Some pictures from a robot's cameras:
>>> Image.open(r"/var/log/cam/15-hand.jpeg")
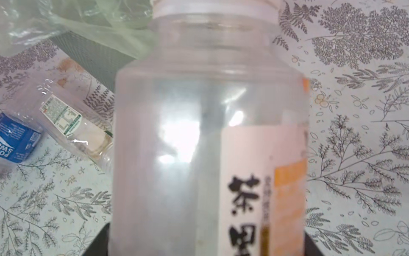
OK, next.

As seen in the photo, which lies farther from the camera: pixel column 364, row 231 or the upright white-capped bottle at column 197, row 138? pixel column 364, row 231
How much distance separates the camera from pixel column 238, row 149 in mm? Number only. 61
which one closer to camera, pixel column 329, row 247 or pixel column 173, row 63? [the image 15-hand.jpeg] pixel column 173, row 63
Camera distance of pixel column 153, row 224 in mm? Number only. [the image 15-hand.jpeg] 69
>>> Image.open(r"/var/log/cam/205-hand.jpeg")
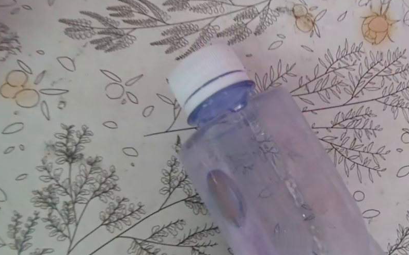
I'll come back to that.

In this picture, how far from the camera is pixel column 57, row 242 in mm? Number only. 176
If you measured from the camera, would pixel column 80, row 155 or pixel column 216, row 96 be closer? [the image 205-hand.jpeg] pixel column 216, row 96
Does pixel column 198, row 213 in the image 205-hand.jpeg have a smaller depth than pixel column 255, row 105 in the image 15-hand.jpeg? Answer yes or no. No
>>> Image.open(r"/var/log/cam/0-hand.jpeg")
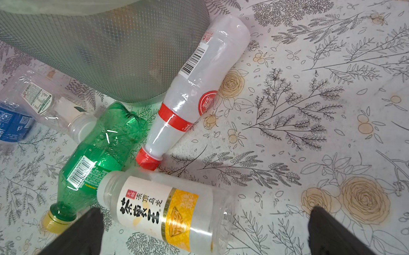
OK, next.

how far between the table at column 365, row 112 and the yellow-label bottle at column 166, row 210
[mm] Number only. 226
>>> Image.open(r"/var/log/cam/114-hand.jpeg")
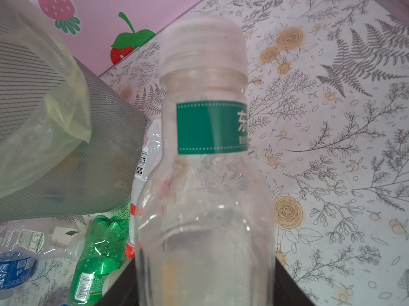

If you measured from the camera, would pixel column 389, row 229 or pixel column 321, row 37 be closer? pixel column 389, row 229
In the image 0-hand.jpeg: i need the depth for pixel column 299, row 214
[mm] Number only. 221
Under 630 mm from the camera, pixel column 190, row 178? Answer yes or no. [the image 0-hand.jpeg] Yes
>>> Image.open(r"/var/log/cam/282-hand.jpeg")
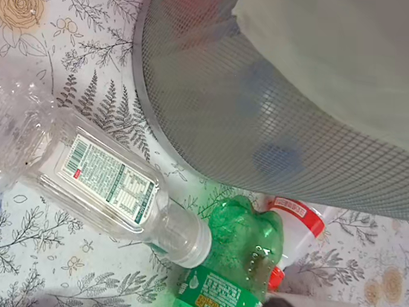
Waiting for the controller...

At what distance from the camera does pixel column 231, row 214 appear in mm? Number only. 397
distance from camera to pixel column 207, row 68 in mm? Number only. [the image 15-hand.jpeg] 65
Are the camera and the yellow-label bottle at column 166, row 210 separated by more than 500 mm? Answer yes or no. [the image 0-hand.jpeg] No
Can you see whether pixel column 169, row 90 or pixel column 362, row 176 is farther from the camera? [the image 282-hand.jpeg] pixel column 169, row 90
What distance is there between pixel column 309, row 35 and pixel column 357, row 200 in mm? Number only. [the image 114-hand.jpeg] 247
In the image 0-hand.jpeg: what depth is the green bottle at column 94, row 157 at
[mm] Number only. 259
